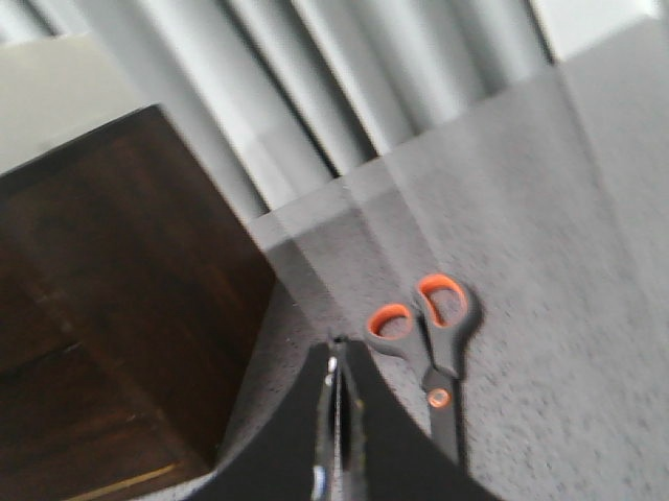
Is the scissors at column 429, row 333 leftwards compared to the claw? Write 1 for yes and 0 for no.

0

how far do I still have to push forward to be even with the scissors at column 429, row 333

17.8 cm

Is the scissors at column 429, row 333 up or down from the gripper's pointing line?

down

